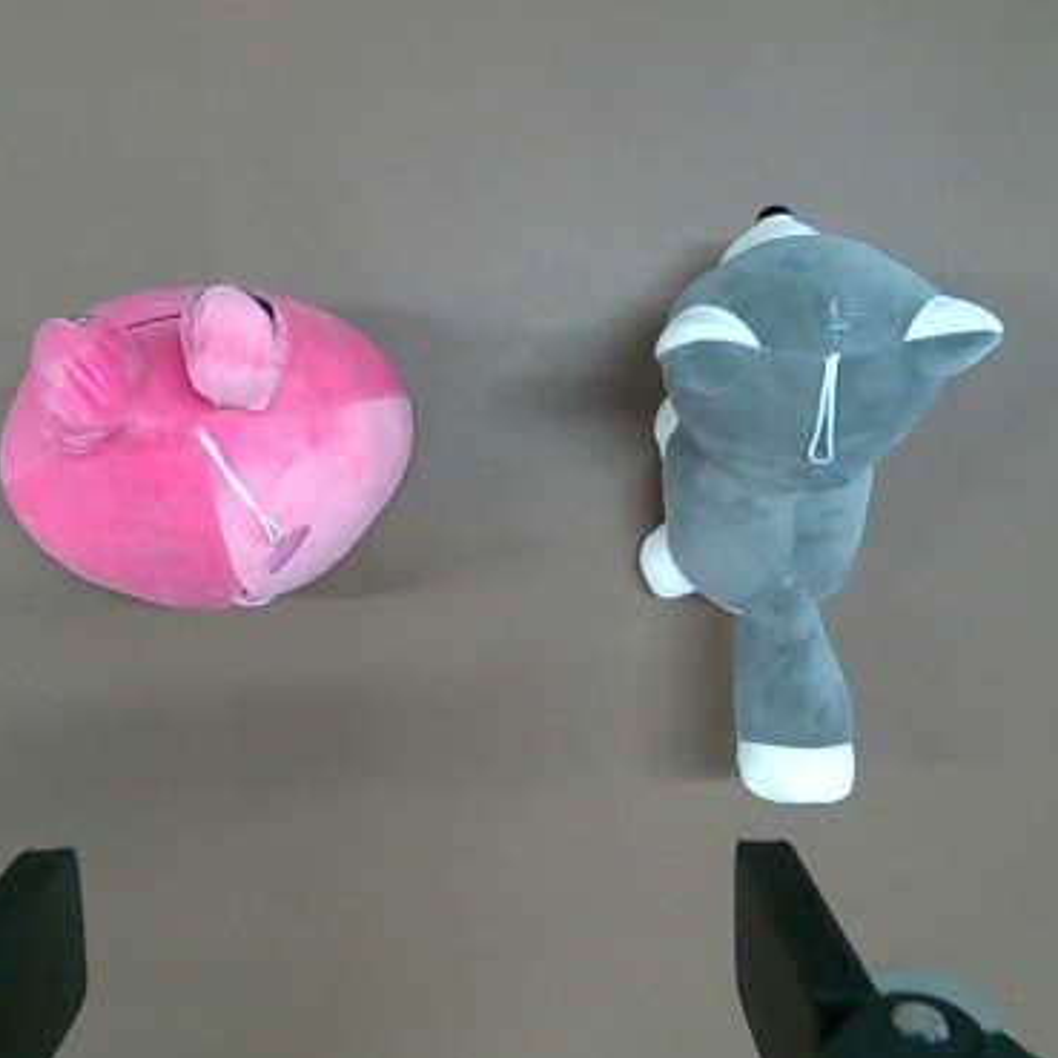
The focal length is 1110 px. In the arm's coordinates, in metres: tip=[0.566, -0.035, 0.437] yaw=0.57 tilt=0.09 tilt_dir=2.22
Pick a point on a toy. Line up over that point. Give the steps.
Toy: at (205, 442)
Where the gripper would land: (462, 551)
Offset right in the picture ~ -0.103 m
Offset up in the picture ~ 0.062 m
Picture right, in the arm's axes = (cos(yaw), sin(yaw)) = (cos(0.57), sin(0.57)) = (0.842, 0.540)
Picture up, in the arm's axes = (-sin(yaw), cos(yaw)) = (-0.540, 0.842)
Move = offset right * picture right + offset up * picture up = -0.103 * (0.842, 0.540) + 0.062 * (-0.540, 0.842) = (-0.120, -0.003) m
Goal = tip + move = (0.566, -0.035) + (-0.120, -0.003) = (0.446, -0.038) m
Distance to move = sqrt((-0.120)**2 + (-0.003)**2) = 0.120 m
Lined up already (within 0.02 m)? 0.120 >= 0.02, so no
